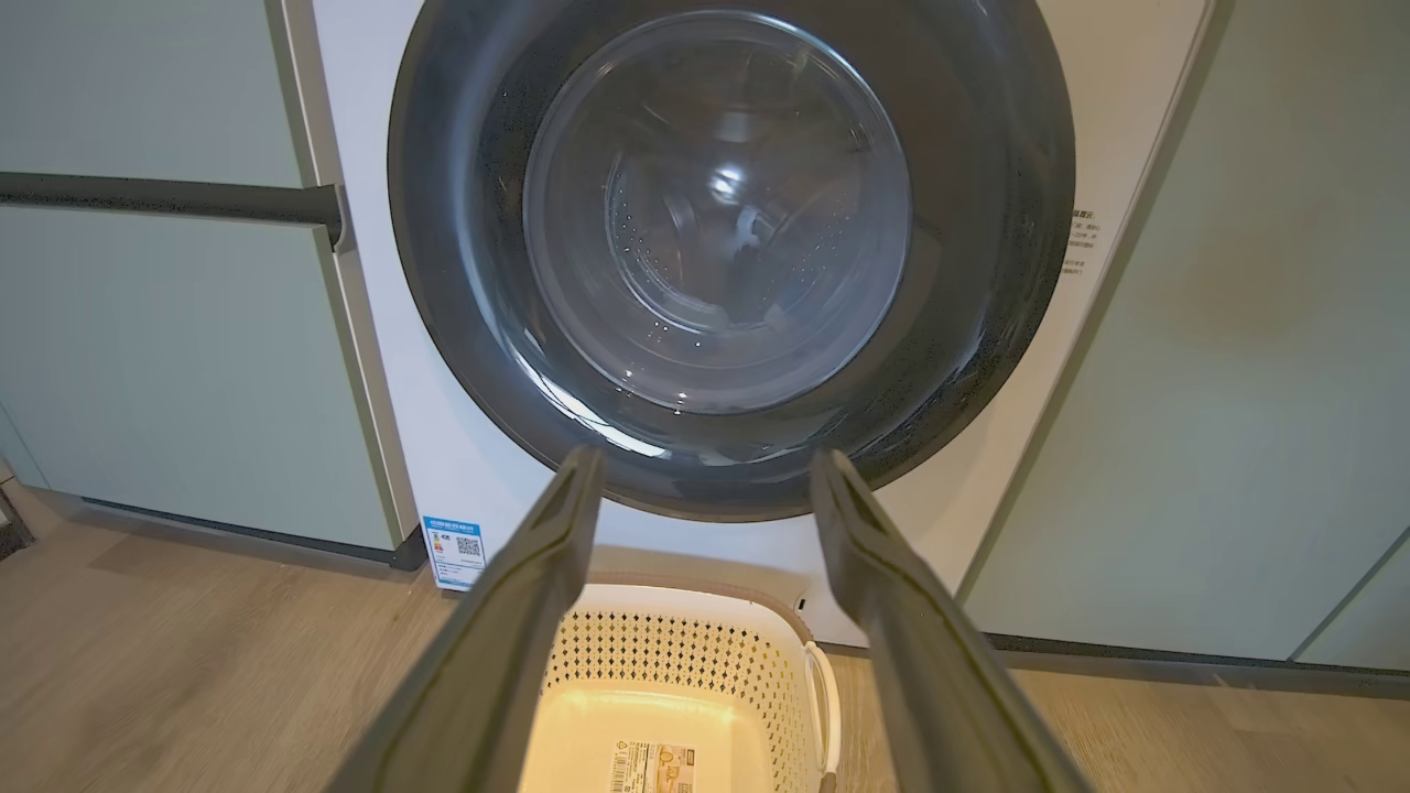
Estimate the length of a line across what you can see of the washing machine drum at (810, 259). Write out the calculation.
True size ≈ 47.5 cm
Edges: (402, 259), (1061, 259)
Size in pixels = 1061 - 402 = 659 px
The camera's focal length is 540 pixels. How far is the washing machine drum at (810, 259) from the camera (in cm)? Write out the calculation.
Distance = focal length · true size / size in pixels = 540 · 47.5 / 659 = 38.9 cm
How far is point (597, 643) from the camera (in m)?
0.575
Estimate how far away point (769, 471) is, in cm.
47.8
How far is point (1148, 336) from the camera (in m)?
0.416
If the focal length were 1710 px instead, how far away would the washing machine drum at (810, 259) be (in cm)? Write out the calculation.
Distance = focal length · true size / size in pixels = 1710 · 47.5 / 659 = 123.3 cm
